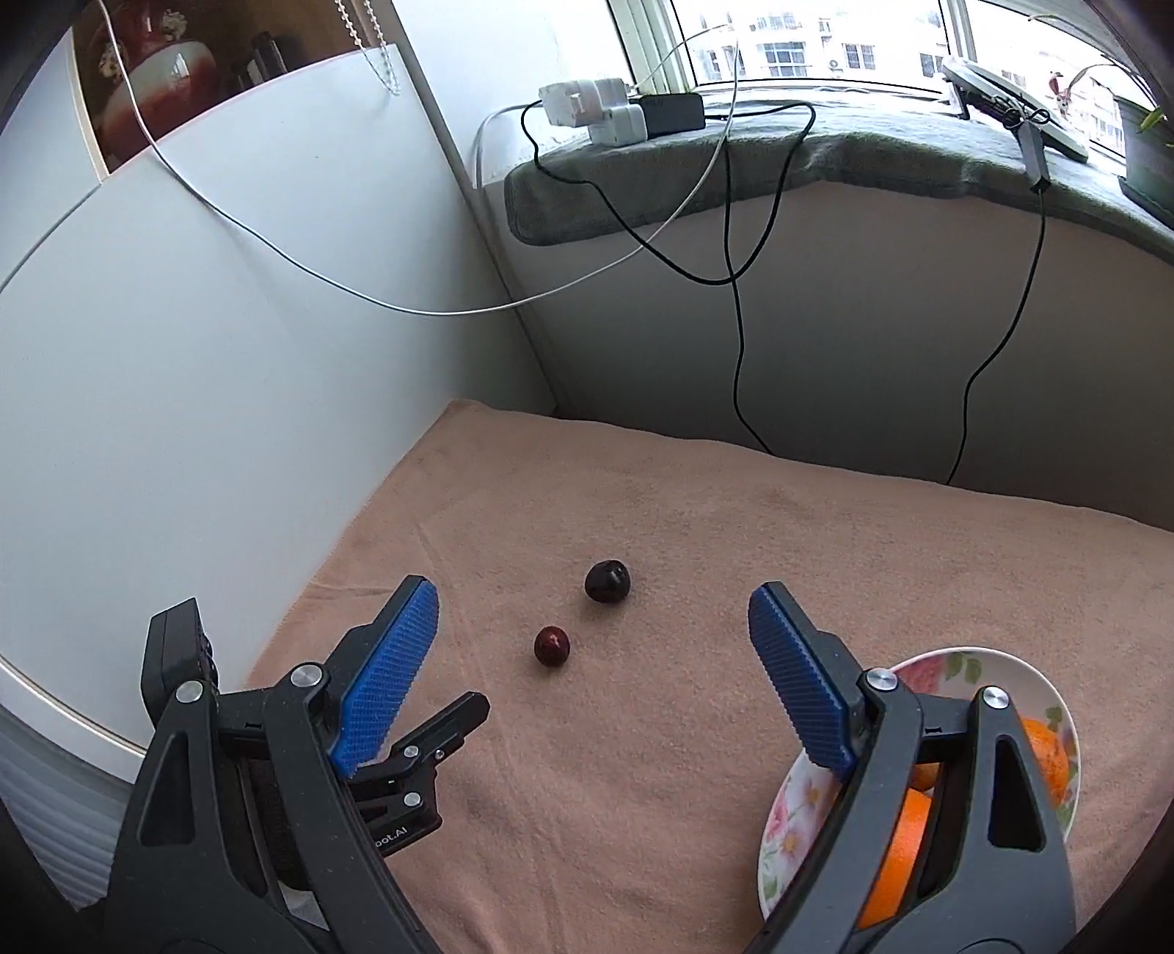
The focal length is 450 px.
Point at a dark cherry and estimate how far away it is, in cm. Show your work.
Location: (609, 581)
Edges: (585, 581), (630, 581)
Apparent span = 630 - 585 = 45 px
Physical span ≈ 2.7 cm
Depth = focal length * physical span / apparent span = 450 * 2.7 / 45 = 27.0 cm
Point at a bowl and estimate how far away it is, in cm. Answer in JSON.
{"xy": [805, 800], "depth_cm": 13.7}
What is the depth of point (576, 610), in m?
0.27
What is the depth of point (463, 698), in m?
0.18
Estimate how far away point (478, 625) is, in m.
0.28
